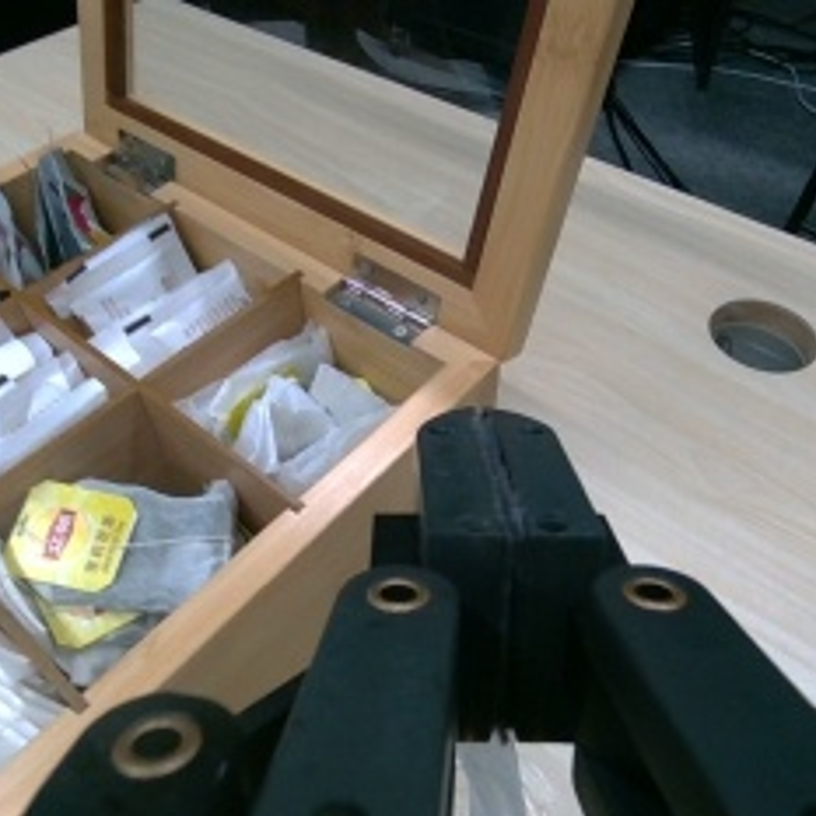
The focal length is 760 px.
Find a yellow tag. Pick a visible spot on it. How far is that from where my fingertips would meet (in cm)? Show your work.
Where the fingertips would meet: pixel (472, 463), depth ≈ 11.2 cm
Yellow tag: pixel (75, 523), depth ≈ 21.6 cm
Forward = object depth − fingertip depth = 21.6 − 11.2 = 10.4 cm
Right of the fingertips ≈ -10.5 cm
Down from the fingertips ≈ 2.3 cm
Total distance = √(forward² + right² + down²) = √(10.4² + (-10.5)² + 2.3²) = 15.0 cm
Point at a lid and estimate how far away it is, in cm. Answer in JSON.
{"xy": [390, 141], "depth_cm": 25.0}
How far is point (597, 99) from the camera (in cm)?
20.3
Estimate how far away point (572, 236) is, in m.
0.407
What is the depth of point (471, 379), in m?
0.237
